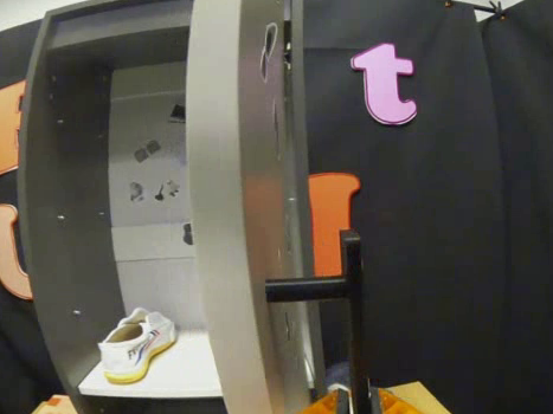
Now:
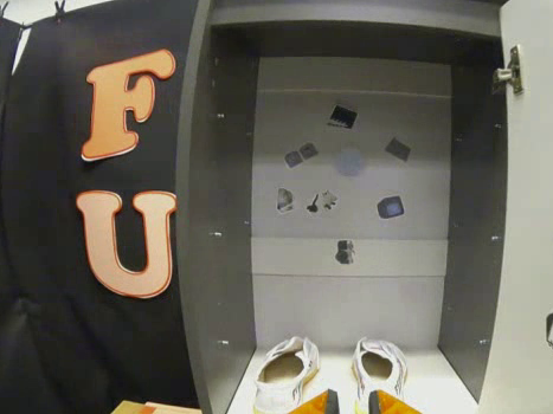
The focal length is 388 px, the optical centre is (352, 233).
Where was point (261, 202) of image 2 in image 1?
[117, 196]
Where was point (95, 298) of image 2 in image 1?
[6, 305]
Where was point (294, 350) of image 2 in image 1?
[141, 321]
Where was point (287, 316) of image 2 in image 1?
[148, 297]
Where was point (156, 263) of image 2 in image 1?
hidden
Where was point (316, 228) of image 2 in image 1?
[164, 215]
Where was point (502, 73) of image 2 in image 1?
[273, 52]
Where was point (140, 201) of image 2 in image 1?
hidden
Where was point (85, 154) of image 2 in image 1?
out of view
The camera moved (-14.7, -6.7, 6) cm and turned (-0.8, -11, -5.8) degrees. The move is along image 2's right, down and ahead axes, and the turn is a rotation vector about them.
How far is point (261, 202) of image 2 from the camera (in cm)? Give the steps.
Match in image 1: (117, 196)
Lens distortion: too large to triangulate
Depth ≈ 63.6 cm
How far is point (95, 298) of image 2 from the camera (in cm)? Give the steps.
Match in image 1: (6, 305)
Lens distortion: too large to triangulate
Depth ≈ 81.0 cm
